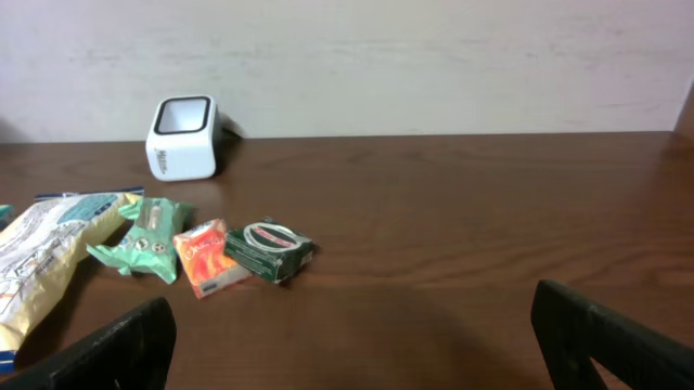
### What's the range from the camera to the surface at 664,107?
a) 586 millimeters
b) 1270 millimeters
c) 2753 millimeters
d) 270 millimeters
a

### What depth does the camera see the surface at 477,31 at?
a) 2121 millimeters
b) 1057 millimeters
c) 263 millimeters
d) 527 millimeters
d

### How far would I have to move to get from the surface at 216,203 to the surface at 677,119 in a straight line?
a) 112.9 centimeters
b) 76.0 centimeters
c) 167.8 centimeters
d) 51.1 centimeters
b

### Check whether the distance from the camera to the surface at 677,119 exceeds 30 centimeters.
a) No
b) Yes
b

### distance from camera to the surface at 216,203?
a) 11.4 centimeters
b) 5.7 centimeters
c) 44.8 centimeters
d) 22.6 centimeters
c

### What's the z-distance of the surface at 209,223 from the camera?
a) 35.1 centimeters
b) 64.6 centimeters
a

